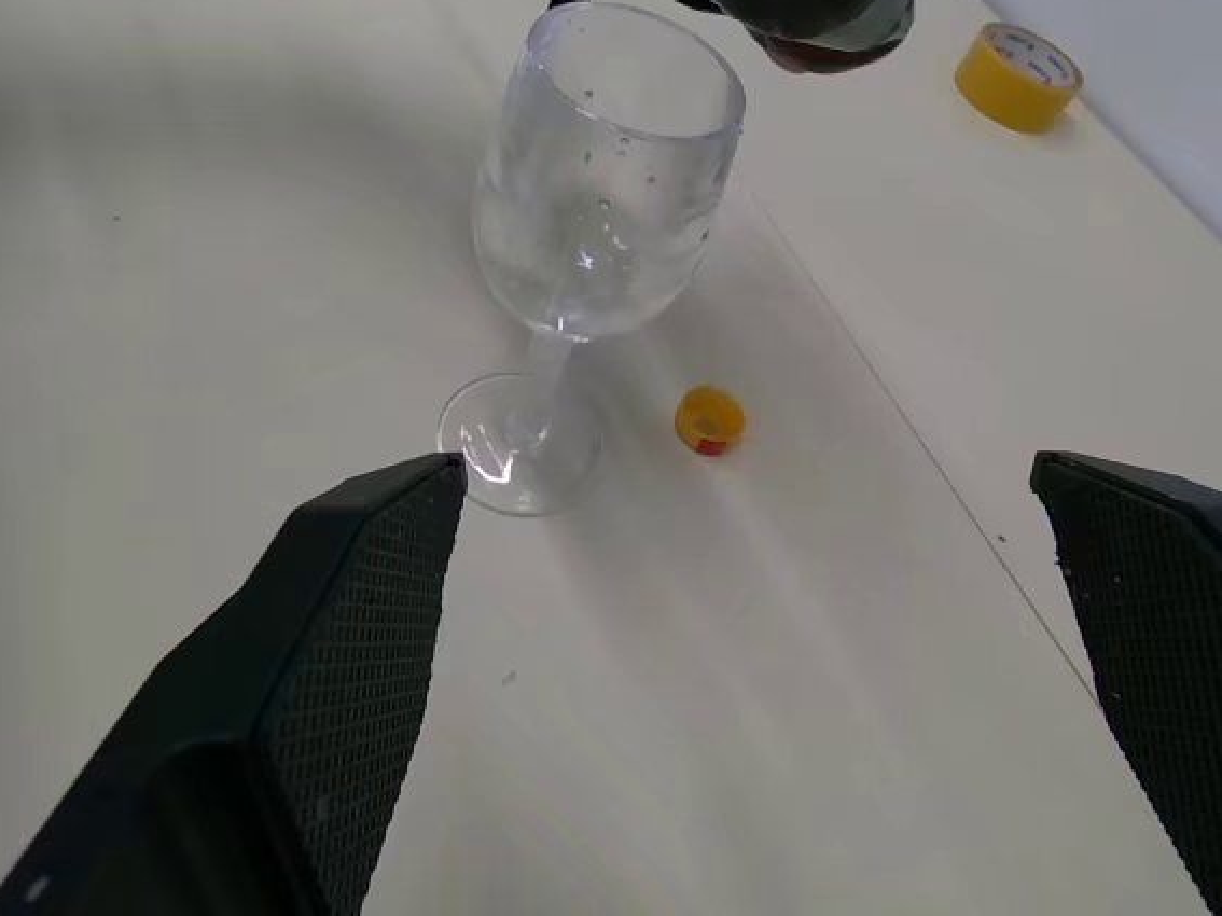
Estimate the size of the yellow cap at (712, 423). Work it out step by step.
Physical span ≈ 3.0 cm
Edge pixels: (678, 406), (740, 437)
Span in pixels = √((740 − 678)² + (437 − 406)²) = 69 px
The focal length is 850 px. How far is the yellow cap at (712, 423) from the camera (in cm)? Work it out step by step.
Depth = focal length × physical span ÷ span in pixels = 850 × 3.0 ÷ 69 = 37.0 cm
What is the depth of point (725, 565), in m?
0.342
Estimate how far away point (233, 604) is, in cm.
6.7
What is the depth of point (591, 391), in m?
0.373
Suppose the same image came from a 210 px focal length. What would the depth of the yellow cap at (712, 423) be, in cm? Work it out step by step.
Depth = focal length × physical span ÷ span in pixels = 210 × 3.0 ÷ 69 = 9.1 cm
